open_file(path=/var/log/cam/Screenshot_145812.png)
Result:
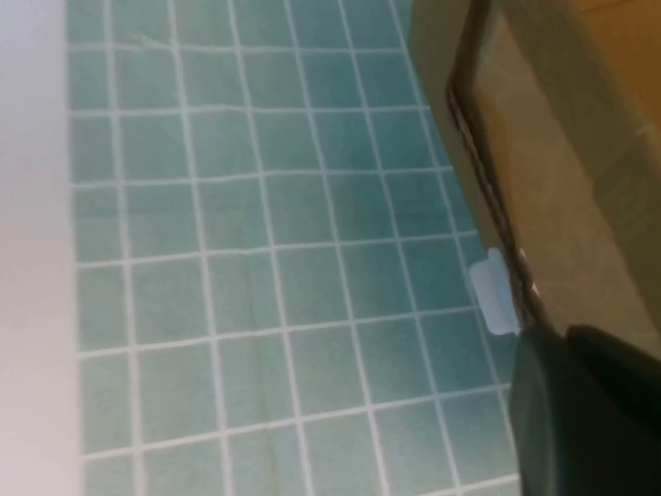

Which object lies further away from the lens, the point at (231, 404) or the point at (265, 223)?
the point at (265, 223)
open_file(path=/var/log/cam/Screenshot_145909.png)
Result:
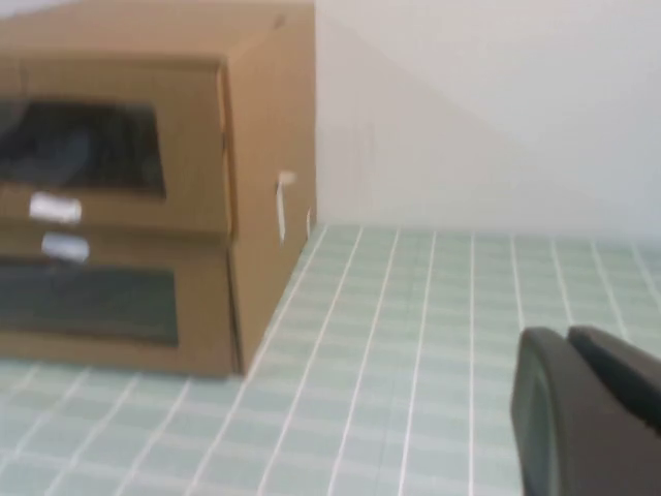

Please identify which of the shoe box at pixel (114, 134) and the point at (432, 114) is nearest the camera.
the shoe box at pixel (114, 134)
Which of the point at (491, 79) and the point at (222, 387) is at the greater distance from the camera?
the point at (491, 79)
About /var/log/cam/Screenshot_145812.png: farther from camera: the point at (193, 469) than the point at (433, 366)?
no
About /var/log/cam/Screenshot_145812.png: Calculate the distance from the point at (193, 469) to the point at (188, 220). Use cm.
13.5 centimeters
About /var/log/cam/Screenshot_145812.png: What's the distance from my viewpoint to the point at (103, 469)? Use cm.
28.9 centimeters
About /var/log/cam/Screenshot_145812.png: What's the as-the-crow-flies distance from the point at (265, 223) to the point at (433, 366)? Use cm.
12.9 centimeters
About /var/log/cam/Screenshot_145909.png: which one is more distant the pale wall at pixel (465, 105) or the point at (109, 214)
the pale wall at pixel (465, 105)
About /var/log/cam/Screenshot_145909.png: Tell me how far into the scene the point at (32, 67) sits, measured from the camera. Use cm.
43.6 centimeters
